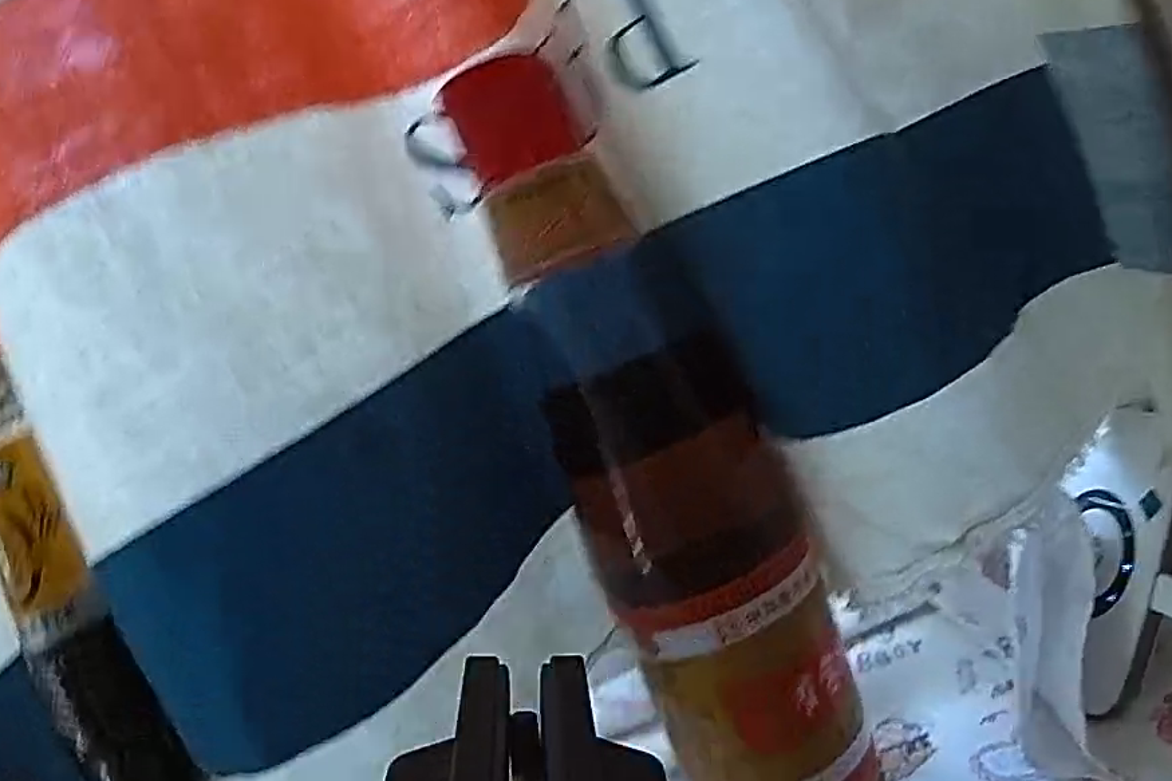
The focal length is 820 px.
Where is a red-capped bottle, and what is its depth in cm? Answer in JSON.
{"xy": [689, 504], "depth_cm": 22.0}
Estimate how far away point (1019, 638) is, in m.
0.224
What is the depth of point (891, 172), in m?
0.181
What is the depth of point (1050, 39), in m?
0.162
